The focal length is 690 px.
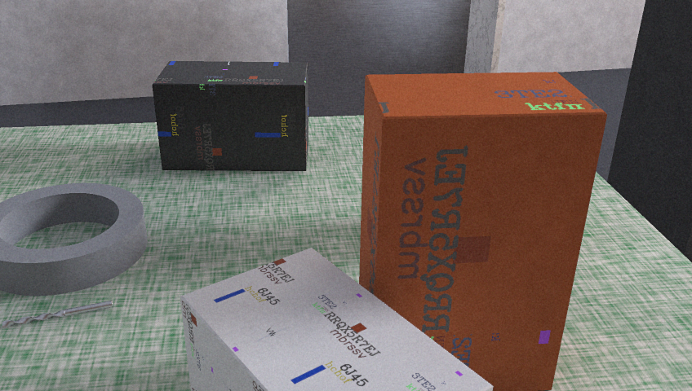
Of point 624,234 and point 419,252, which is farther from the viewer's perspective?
point 624,234

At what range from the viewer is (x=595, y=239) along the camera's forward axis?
1.630 feet

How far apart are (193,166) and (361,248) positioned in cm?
26.0

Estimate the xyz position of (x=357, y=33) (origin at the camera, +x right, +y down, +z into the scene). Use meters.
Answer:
(0.039, -0.536, 2.289)

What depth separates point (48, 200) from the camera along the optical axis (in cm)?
49.2

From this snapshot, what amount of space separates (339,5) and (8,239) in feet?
6.21

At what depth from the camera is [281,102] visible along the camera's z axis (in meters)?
0.56

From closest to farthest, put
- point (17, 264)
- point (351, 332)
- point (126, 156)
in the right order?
point (351, 332) → point (17, 264) → point (126, 156)

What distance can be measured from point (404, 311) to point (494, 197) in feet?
0.23

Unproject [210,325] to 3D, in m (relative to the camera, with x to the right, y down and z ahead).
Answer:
(-0.057, 0.054, 0.289)

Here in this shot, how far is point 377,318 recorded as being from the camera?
0.967ft

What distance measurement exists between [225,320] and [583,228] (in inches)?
6.47

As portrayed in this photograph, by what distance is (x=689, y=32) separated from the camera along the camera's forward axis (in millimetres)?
1515

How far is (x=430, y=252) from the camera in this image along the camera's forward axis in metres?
0.31

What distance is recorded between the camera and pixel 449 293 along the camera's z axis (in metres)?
0.32

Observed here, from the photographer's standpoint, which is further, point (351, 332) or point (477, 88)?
point (477, 88)

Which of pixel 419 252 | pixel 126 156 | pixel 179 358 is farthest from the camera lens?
pixel 126 156

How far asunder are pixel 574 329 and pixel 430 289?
13.1 cm

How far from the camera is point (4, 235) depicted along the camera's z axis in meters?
0.46

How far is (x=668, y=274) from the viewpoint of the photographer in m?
0.46

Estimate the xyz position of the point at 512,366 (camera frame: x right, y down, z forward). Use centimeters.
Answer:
(8.4, 8.7, 34.9)

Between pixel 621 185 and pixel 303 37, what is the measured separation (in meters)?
1.09
